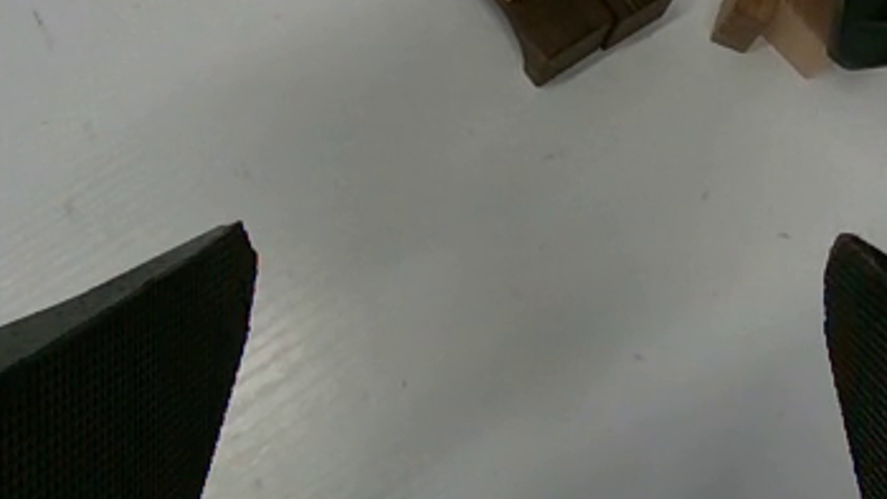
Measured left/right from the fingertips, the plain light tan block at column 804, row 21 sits 9.0 cm right.
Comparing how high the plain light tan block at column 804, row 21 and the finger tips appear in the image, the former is higher.
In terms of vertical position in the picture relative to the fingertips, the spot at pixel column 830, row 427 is further down.
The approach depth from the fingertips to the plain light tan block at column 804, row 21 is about 18.5 cm.
